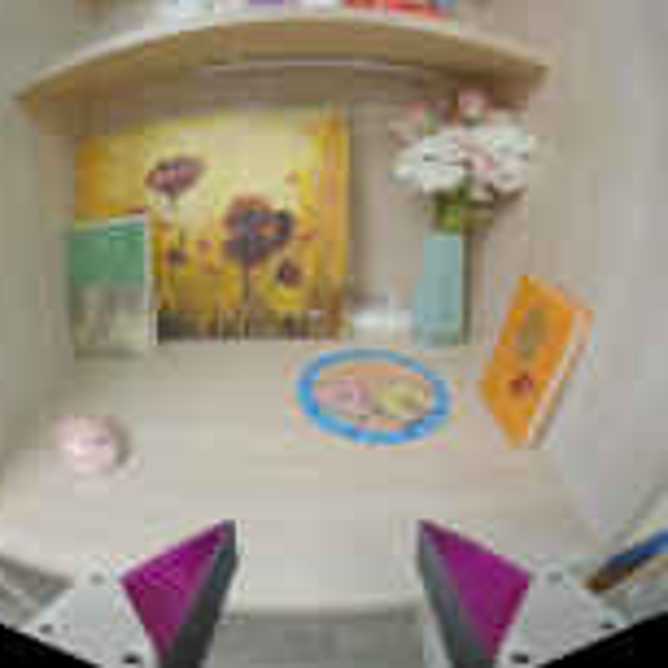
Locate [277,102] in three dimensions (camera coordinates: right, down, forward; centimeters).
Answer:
(-9.3, -41.1, 57.5)

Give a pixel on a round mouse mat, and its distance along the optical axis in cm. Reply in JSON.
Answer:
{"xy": [373, 395], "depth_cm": 53.1}

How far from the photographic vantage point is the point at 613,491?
0.285 metres

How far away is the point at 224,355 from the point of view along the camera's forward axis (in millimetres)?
614

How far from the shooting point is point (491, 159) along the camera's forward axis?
17.63 inches

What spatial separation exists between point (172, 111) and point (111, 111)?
13.4 centimetres

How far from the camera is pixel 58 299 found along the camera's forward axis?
1.764ft

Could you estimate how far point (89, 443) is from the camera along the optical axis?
0.368 metres

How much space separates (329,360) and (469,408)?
0.757 feet

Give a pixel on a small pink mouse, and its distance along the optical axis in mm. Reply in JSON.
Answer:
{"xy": [93, 447], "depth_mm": 367}

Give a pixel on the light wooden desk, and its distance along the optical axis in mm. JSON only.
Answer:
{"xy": [268, 504], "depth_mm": 359}

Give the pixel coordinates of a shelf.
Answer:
(268, 24)

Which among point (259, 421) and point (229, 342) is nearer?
point (259, 421)

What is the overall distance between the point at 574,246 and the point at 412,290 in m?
0.394

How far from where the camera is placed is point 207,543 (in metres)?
0.119

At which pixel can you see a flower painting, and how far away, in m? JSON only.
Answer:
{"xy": [251, 224], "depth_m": 0.599}

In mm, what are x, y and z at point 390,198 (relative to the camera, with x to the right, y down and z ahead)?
(105, -252, 671)

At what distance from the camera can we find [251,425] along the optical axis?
0.466 metres

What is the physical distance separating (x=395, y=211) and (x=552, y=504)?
0.549 meters

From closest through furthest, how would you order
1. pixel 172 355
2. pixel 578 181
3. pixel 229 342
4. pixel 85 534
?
1. pixel 85 534
2. pixel 578 181
3. pixel 172 355
4. pixel 229 342

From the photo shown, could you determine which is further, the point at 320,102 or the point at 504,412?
the point at 320,102

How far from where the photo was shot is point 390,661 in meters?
0.734
